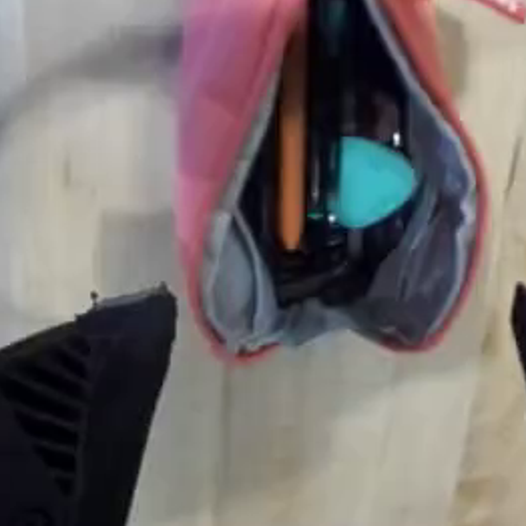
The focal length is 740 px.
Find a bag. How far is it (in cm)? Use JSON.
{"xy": [312, 71], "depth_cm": 29.9}
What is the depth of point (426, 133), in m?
0.278
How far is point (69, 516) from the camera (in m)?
0.112
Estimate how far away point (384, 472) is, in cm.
41.0
